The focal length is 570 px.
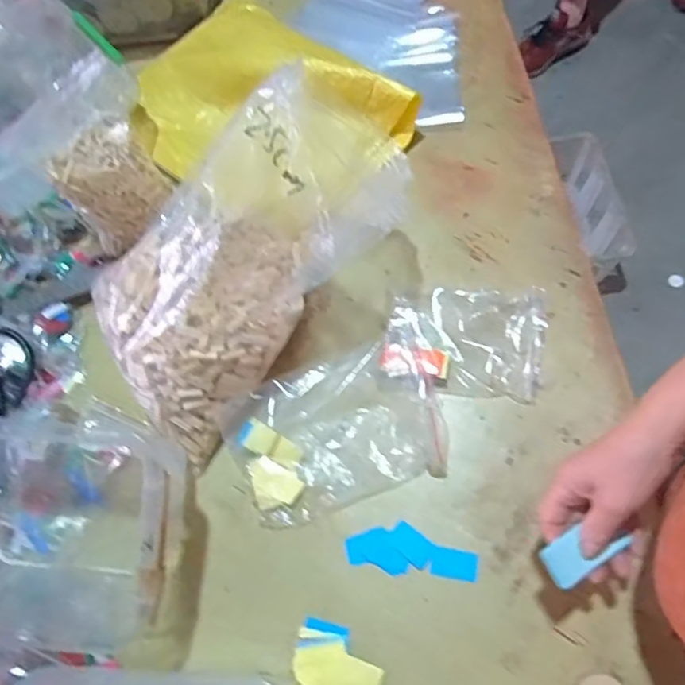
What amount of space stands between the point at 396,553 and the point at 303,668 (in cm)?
13.5

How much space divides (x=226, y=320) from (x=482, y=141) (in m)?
0.403

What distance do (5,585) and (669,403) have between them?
64.5 centimetres

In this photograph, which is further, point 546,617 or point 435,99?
point 435,99

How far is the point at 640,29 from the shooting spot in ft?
5.522

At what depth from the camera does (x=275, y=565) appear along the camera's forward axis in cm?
57.6

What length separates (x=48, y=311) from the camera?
68.6 centimetres

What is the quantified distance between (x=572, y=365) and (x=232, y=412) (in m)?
0.364

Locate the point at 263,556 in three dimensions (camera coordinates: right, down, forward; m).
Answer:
(-0.081, 0.220, 0.581)

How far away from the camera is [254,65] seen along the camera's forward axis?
2.455 feet

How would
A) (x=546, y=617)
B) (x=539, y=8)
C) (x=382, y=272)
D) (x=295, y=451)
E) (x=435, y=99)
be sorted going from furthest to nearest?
(x=539, y=8) > (x=435, y=99) > (x=382, y=272) > (x=295, y=451) > (x=546, y=617)

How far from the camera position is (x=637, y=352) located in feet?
4.471

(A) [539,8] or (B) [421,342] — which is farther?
(A) [539,8]

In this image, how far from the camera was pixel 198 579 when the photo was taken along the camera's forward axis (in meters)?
0.591

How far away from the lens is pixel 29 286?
72.2 centimetres

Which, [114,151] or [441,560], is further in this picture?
[114,151]

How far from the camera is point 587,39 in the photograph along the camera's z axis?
1.679 meters

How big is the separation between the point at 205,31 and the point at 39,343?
0.469 m

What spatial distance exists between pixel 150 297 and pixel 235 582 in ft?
1.004

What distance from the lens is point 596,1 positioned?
164.8 cm

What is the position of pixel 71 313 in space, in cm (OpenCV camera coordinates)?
(-33.3, -3.6, 69.6)

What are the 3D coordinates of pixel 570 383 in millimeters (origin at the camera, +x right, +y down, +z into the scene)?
(240, 43, 596)

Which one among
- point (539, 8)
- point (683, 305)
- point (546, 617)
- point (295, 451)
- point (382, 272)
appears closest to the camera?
point (546, 617)
